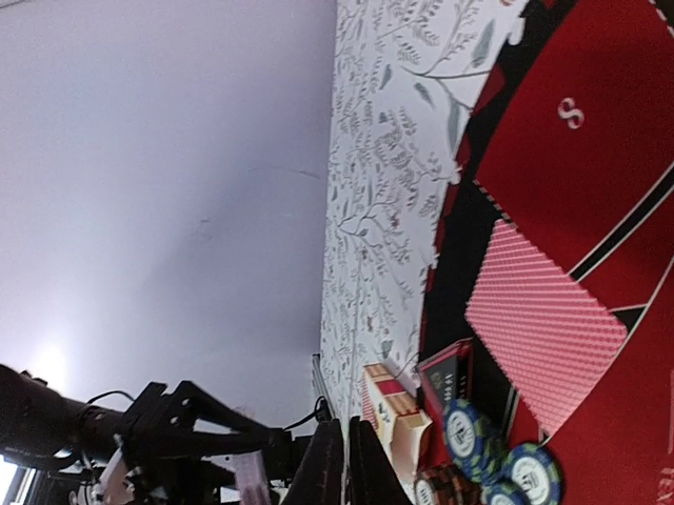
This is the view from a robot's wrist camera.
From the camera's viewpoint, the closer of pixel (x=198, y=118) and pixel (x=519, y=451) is pixel (x=519, y=451).
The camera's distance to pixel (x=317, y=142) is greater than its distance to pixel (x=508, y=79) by 434 mm.
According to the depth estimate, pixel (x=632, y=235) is 92 mm from the camera.
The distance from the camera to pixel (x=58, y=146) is 466 mm.
